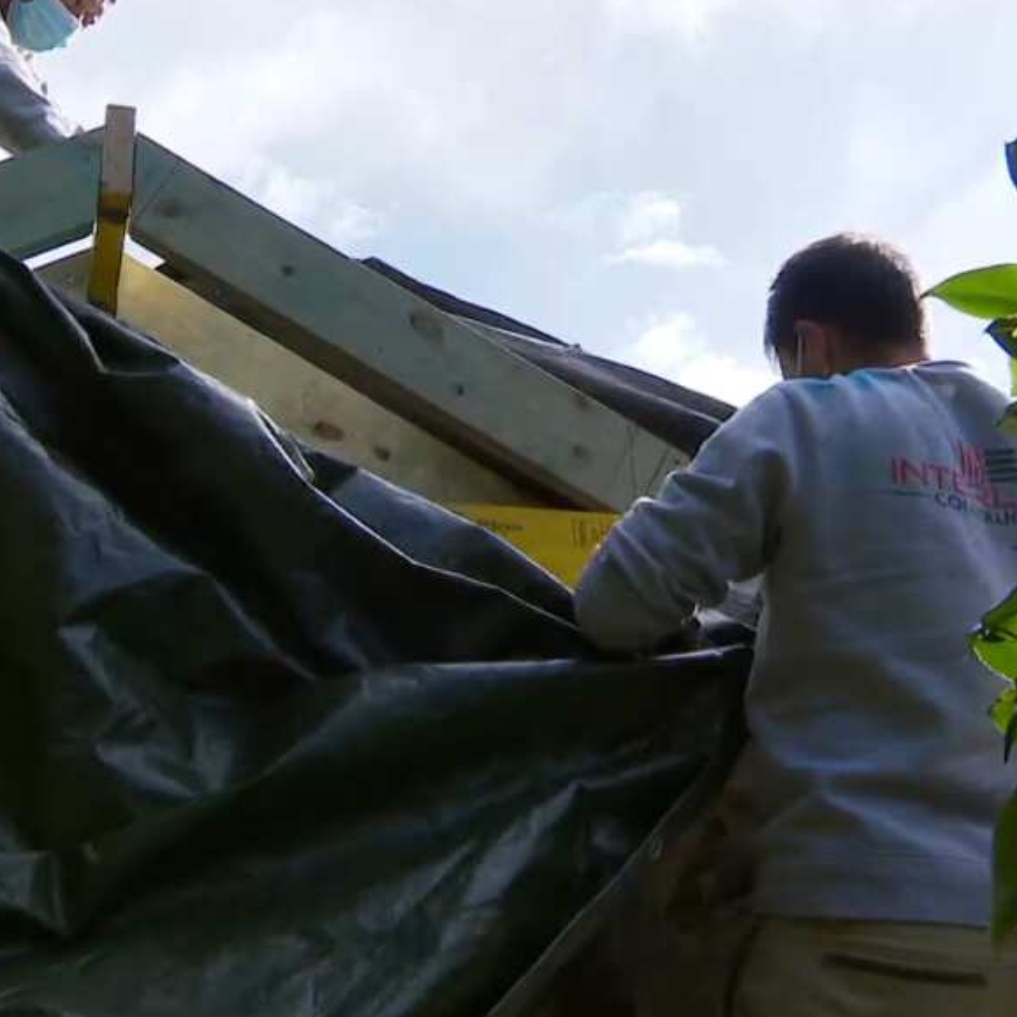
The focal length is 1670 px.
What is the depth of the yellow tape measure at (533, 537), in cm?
258.2
